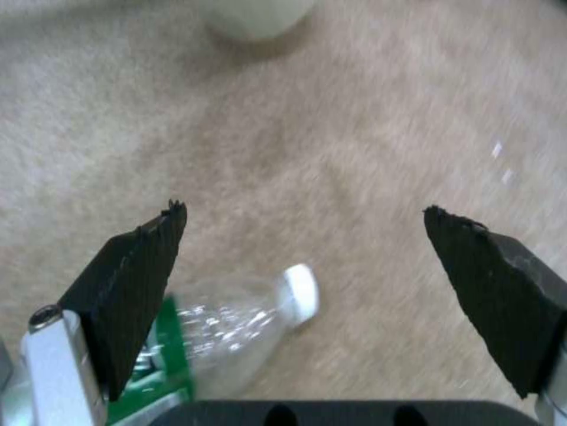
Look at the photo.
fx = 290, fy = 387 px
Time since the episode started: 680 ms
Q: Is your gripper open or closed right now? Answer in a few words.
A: It is open.
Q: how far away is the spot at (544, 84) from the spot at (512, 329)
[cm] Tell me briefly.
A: 49.7 centimetres or so.
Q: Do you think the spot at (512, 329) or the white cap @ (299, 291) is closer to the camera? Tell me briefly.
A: The spot at (512, 329).
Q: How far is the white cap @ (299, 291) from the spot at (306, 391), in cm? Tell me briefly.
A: It's about 5.7 centimetres.
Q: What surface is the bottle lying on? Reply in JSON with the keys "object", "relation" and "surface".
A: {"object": "bottle", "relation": "on", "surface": "carpet"}
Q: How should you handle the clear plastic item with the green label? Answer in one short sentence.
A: Grip it gently around its body so the thin plastic doesn't get crushed.
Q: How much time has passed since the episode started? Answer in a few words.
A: 680 ms
